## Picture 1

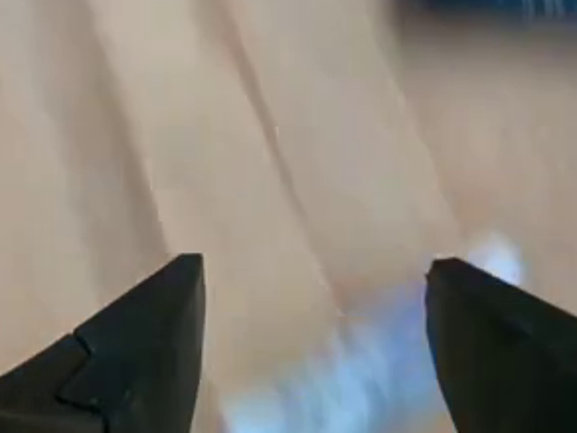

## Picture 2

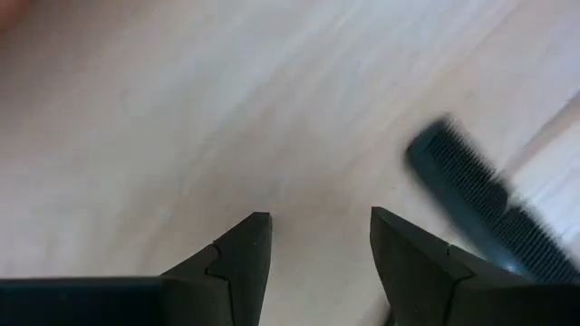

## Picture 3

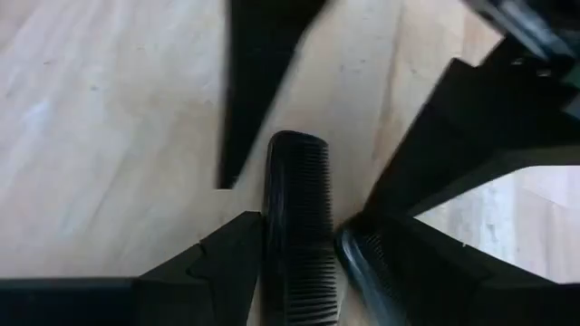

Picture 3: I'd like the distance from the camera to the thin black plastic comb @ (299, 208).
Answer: Approximately 3.9 inches.
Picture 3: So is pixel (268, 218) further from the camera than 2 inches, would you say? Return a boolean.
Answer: True
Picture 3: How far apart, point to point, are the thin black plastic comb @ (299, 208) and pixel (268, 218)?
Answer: Approximately 0.4 inches.
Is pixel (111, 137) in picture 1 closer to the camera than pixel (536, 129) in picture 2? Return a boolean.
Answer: False
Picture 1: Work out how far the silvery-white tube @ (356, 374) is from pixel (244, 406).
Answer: Approximately 1.4 inches.
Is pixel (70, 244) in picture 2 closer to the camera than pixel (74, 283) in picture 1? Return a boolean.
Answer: True
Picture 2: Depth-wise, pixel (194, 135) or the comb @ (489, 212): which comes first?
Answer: Pixel (194, 135).
